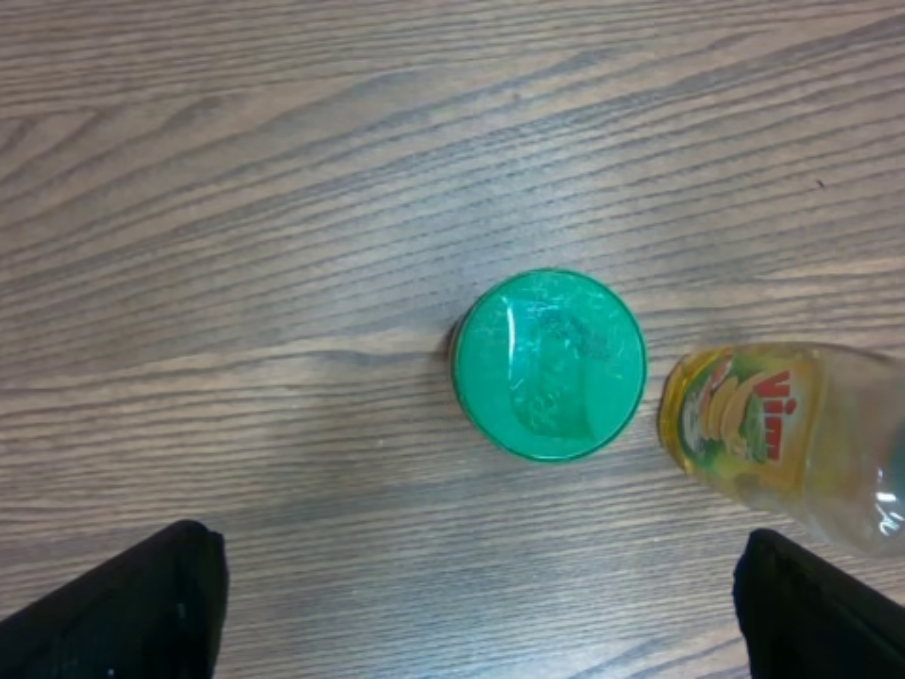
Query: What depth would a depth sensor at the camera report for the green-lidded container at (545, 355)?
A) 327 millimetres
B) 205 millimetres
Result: B
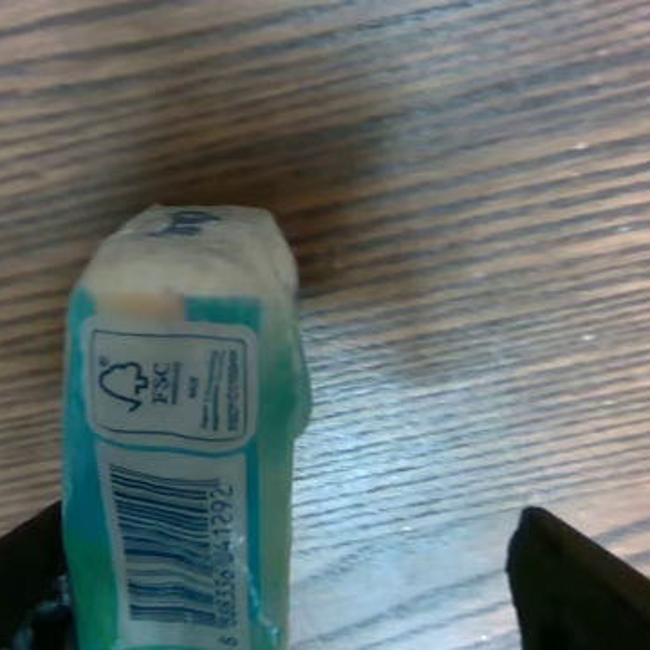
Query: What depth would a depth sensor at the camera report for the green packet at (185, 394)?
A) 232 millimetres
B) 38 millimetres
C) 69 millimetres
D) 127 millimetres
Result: C
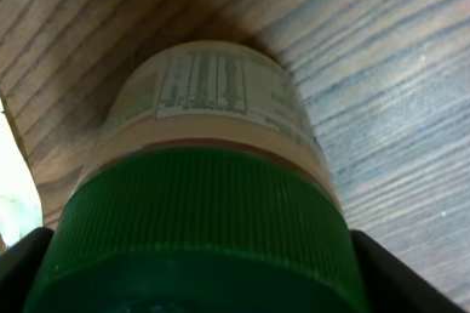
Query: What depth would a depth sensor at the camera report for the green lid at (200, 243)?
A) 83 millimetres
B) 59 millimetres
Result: B
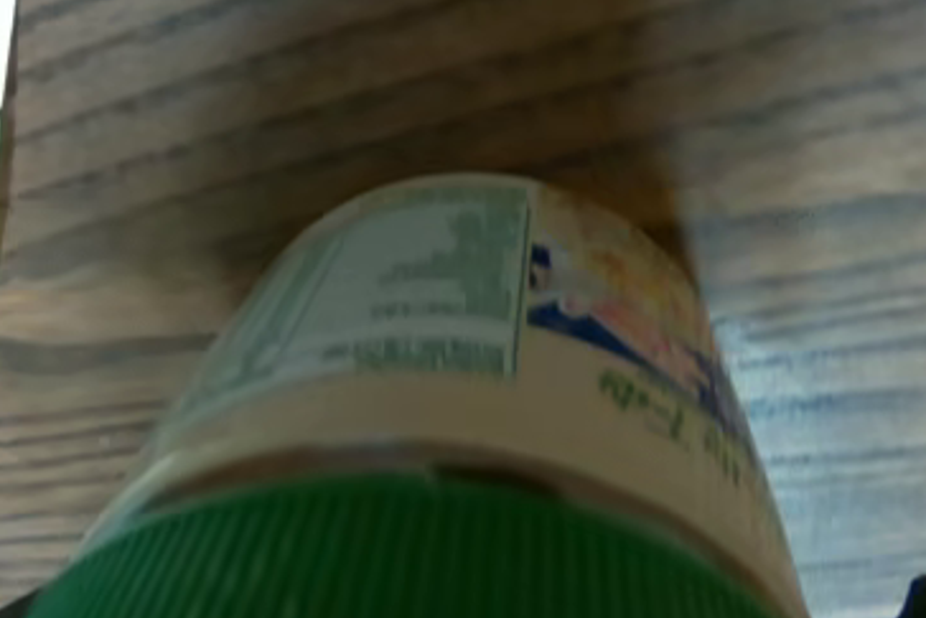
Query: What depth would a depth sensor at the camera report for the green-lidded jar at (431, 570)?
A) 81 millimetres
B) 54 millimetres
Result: B
